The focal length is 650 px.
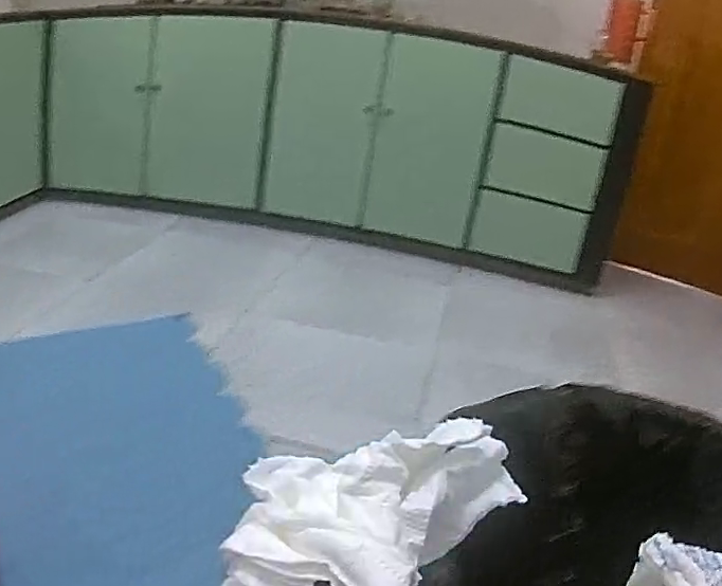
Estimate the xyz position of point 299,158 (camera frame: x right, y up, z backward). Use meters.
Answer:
(-0.205, 0.457, -2.144)

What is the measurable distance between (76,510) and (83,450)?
4.7cm

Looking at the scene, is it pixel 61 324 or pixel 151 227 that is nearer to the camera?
pixel 61 324

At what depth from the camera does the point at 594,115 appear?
74.38 inches

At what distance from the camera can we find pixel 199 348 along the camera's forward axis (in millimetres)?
432

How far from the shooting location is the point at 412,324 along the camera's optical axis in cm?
170.4

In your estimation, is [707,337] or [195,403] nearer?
[195,403]

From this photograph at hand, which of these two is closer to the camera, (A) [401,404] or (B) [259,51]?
(A) [401,404]

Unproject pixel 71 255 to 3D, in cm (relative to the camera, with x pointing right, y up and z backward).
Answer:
(-89.2, 14.9, -188.2)

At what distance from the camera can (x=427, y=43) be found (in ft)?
6.309

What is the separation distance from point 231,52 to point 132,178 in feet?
1.972

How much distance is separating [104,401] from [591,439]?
1.025 feet

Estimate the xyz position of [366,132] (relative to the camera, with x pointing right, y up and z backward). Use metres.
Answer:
(0.017, 0.525, -2.071)

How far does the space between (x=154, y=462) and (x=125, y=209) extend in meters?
2.170

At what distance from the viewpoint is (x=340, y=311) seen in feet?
5.641

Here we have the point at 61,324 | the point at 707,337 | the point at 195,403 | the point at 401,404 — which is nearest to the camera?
the point at 195,403

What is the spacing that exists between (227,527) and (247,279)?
5.148ft

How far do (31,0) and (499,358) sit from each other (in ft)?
8.623

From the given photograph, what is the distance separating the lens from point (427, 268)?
6.878 feet

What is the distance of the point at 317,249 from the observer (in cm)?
213.0

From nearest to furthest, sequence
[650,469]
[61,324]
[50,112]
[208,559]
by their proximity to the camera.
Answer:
[208,559] → [650,469] → [61,324] → [50,112]

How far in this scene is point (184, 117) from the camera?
85.28 inches

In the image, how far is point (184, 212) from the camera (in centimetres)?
231.5
